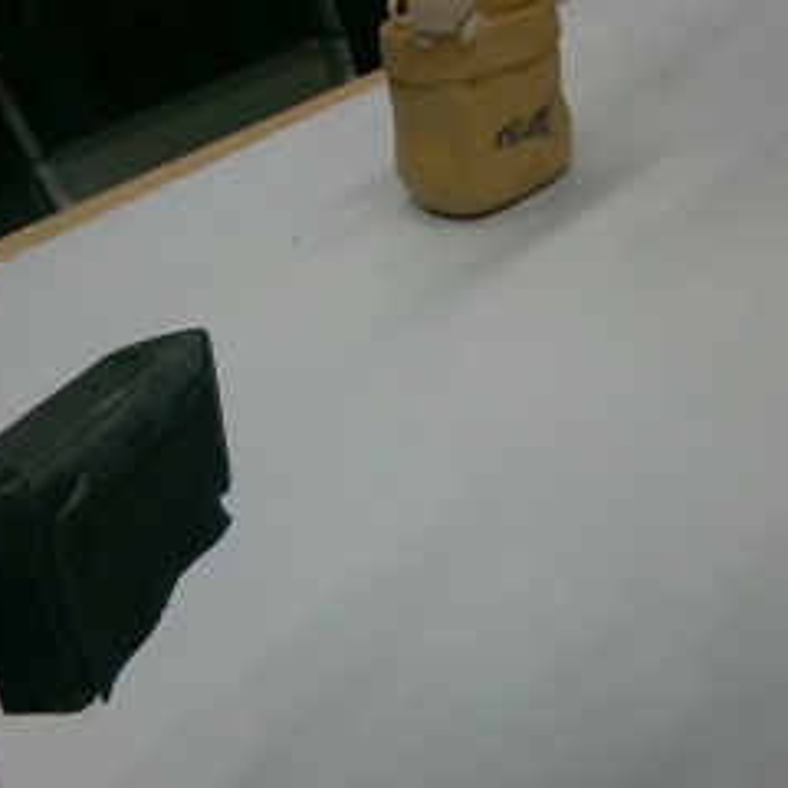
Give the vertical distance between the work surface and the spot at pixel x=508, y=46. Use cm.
6.9 centimeters

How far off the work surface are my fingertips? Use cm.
7.4 centimeters

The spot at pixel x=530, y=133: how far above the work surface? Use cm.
3.1 centimeters

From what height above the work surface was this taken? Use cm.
14.9 centimeters

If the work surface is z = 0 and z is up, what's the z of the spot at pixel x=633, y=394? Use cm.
0.0 centimeters

